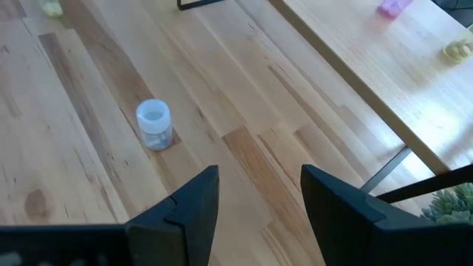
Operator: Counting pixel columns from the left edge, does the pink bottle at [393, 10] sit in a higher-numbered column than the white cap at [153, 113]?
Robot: yes
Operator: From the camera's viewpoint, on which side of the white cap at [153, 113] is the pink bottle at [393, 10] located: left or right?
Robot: right
